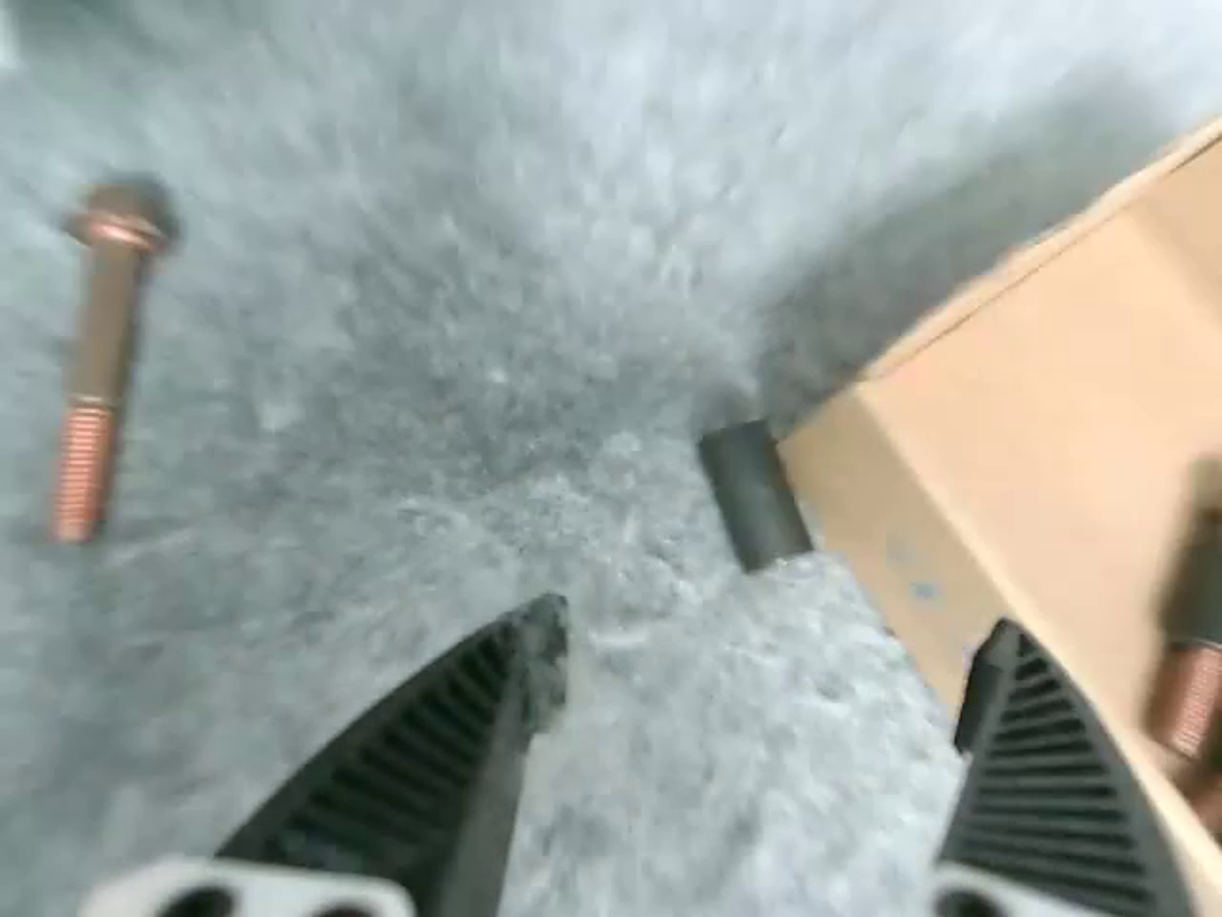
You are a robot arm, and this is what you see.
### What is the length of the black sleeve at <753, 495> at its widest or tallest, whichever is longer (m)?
My estimate is 0.033 m.

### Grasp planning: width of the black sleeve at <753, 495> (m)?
roughly 0.018 m

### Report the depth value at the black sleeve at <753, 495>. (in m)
About 0.202 m.

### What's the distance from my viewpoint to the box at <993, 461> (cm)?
Around 23.3 cm.

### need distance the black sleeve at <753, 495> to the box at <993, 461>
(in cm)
Looks like 7.6 cm.

